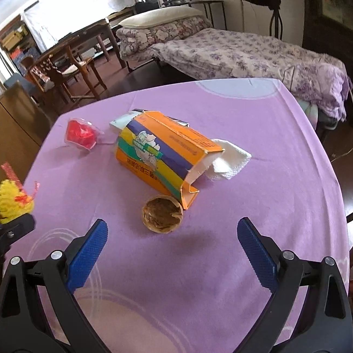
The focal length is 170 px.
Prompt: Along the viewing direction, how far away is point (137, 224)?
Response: ~14.4 centimeters

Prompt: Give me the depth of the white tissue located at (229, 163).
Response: ~13.0 centimeters

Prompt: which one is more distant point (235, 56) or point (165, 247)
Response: Point (235, 56)

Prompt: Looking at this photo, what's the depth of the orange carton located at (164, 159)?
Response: ~12.0 centimeters

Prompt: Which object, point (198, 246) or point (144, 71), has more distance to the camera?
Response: Point (144, 71)

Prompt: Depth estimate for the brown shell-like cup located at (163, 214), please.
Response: ~13.2 centimeters

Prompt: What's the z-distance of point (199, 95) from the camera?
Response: ~22.2 centimeters

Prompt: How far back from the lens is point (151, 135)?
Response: ~13.7 centimeters

